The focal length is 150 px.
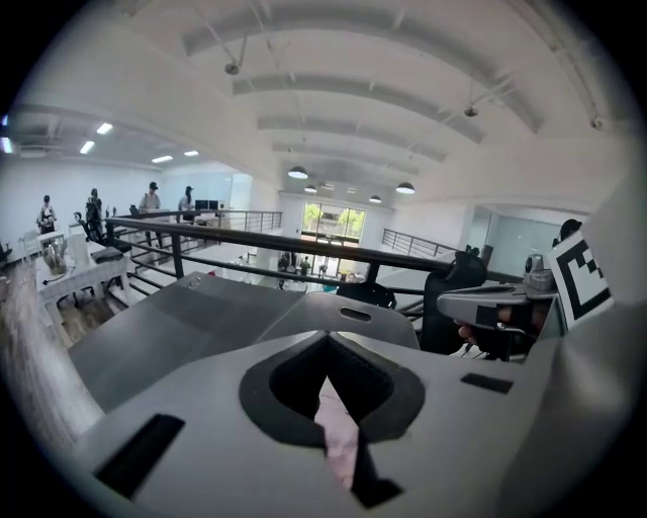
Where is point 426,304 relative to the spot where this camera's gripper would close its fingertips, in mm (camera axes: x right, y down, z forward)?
(489, 178, 541)

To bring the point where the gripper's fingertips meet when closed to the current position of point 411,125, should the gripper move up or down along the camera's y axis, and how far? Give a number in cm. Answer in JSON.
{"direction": "up", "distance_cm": 319.3}

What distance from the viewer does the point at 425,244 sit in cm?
469.2

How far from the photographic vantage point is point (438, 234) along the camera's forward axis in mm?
4147

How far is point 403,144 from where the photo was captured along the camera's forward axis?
135.61 inches

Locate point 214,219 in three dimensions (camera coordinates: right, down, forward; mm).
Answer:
(-2833, -977, 3370)

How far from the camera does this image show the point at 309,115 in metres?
3.065

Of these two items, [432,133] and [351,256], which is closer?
[351,256]

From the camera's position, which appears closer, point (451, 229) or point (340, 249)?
point (340, 249)

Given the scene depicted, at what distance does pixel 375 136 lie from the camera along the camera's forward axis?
11.187ft

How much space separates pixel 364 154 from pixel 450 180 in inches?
113.92

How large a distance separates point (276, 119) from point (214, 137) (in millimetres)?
1912

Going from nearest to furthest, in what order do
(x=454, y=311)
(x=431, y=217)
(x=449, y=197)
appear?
1. (x=454, y=311)
2. (x=449, y=197)
3. (x=431, y=217)

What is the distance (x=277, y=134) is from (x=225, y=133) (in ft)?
6.295

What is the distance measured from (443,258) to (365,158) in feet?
13.754

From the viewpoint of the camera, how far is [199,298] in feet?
1.889

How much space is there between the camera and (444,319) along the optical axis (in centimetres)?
64.0

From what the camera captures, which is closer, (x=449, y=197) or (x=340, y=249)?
(x=340, y=249)

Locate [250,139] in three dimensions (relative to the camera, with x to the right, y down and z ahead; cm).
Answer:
(-201.5, -318.5, 326.4)

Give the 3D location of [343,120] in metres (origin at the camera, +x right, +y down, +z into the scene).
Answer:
(0.471, -3.512, 3.144)

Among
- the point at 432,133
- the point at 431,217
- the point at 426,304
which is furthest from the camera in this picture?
the point at 431,217

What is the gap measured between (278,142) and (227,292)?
5572 mm

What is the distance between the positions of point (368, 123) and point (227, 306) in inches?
182.95

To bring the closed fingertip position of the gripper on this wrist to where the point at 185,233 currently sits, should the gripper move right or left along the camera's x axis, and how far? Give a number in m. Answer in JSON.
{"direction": "left", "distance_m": 0.939}

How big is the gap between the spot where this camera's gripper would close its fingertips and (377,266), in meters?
0.830

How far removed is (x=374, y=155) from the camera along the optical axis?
4500 millimetres

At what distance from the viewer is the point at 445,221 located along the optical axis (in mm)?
3844
